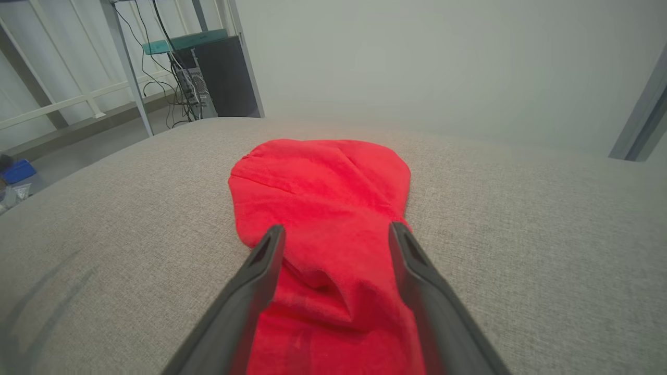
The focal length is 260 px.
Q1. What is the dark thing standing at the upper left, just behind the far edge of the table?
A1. It is a dark, box-like panel with cables hanging beside it.

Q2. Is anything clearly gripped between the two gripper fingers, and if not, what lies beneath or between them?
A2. Nothing clearly gripped; fabric lies there

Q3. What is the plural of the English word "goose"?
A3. Geese

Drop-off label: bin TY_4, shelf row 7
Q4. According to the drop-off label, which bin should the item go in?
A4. Bin TY_4

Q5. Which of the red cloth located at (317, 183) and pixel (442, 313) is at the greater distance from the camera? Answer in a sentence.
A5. The farther one is the red cloth located at (317, 183).

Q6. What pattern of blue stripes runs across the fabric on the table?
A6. The fabric has no blue stripes; it is plain red.

